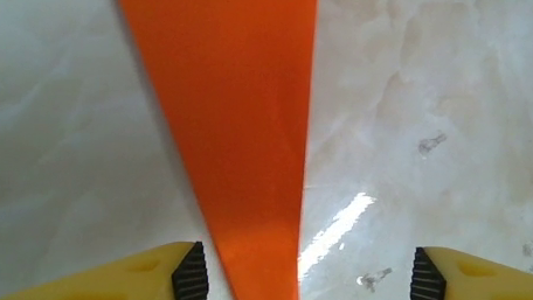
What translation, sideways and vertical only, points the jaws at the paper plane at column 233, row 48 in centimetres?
left by 2.4; up by 2.3

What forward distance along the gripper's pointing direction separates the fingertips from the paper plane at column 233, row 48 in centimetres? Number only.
6.6

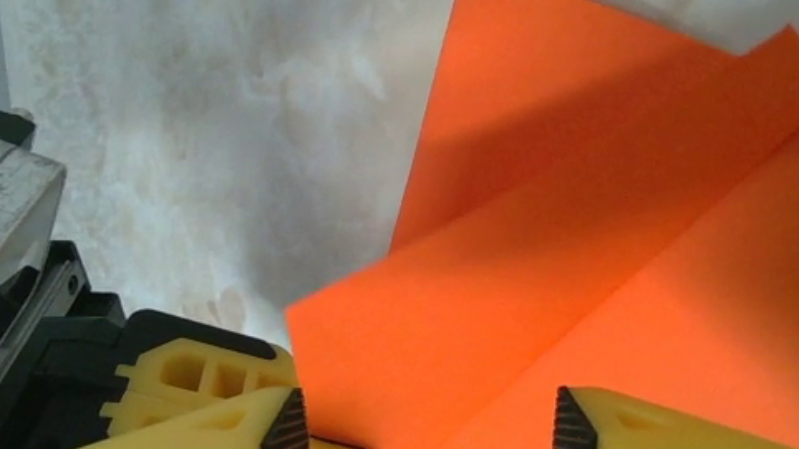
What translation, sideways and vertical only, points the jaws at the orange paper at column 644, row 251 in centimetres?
right by 3.7; up by 1.1

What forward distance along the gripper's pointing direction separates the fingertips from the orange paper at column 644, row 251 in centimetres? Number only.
2.7

